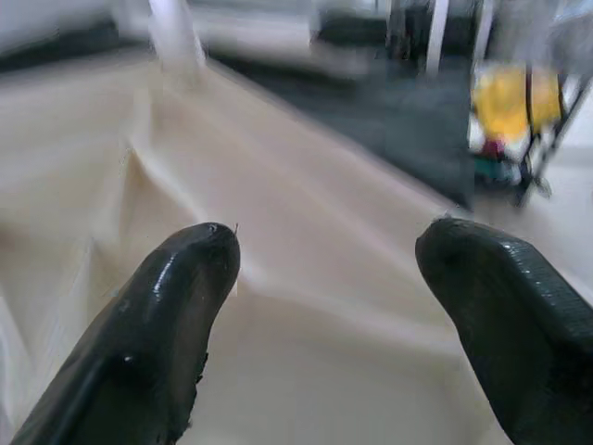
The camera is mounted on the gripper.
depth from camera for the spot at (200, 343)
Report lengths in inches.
3.0 inches
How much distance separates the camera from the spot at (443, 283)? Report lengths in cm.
9.1 centimeters
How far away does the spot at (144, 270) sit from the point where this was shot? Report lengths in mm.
70 millimeters
